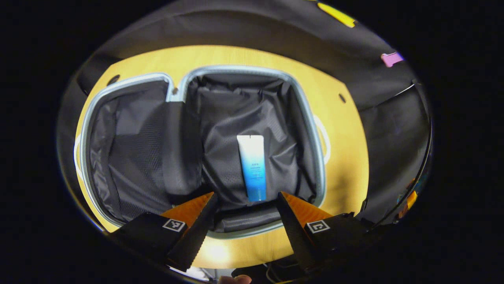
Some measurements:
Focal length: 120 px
What width must the gripper clear to close on the white-to-blue tube?
1: 1.5 inches
2: 2.5 inches
Answer: 1
How far is it from the suitcase at x=307, y=114 over to the white-to-blue tube at x=252, y=167?
1: 5.4 inches
2: 10.7 inches
3: 21.0 inches
4: 41.4 inches
Answer: 1
